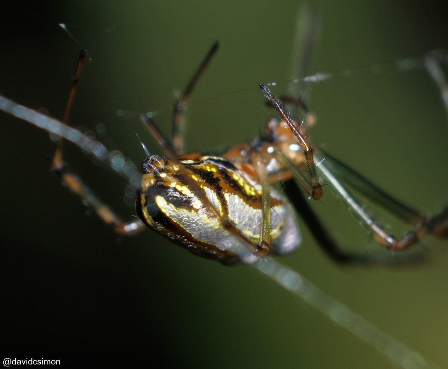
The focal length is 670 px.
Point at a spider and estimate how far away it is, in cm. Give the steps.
Pixel: (244, 190)
Opposite edges: (6, 109), (445, 216)
Apparent span = sqrt((445 - 6)^2 + (216 - 109)^2) = 452 px
Physical span: about 1.4 cm
Depth = focal length * physical span / apparent span = 670 * 1.4 / 452 = 2.1 cm
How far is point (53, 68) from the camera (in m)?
0.03
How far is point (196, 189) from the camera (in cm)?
1.9
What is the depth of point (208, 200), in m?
0.02
